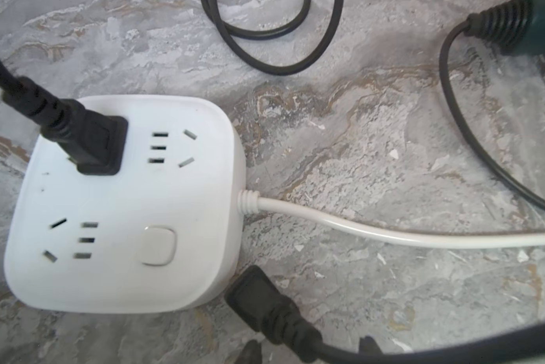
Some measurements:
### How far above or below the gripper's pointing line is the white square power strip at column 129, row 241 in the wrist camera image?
Offset is 0.9 inches up.

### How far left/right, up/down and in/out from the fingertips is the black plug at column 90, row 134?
3.6 inches to the left, 2.4 inches up and 1.8 inches forward, gripper frame.

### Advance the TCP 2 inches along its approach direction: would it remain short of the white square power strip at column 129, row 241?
No

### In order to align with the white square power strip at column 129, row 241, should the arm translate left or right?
Left, that's it.

